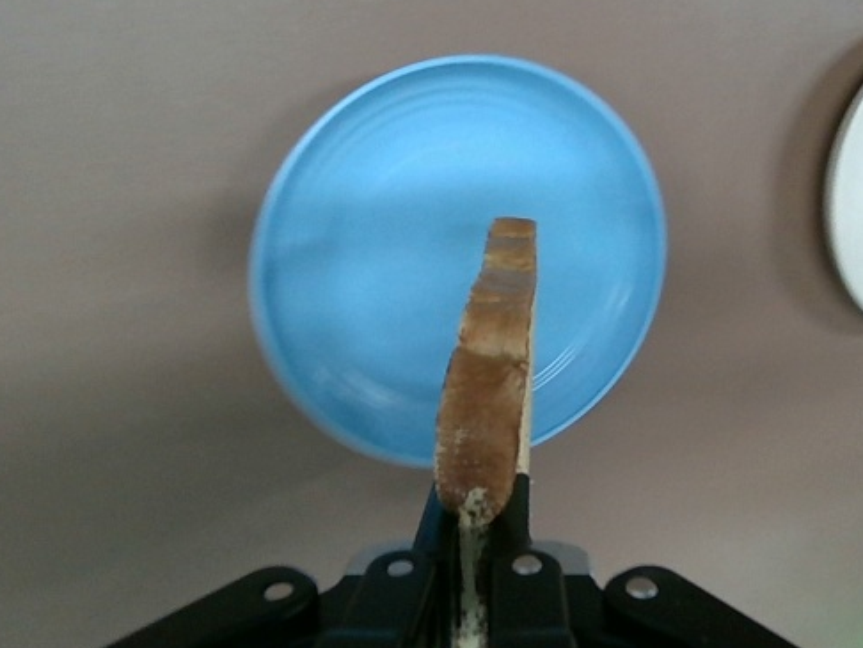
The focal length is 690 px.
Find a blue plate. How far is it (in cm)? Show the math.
Location: (380, 210)
Endpoints: (251, 300), (663, 213)
Apparent span = √((663 - 251)² + (300 - 213)²) = 421 px
Actual span ≈ 20.8 cm
Distance = focal length · actual span / apparent span = 690 · 20.8 / 421 = 34.1 cm
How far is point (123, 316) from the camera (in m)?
0.300
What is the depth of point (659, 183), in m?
0.376
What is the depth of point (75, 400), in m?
0.301
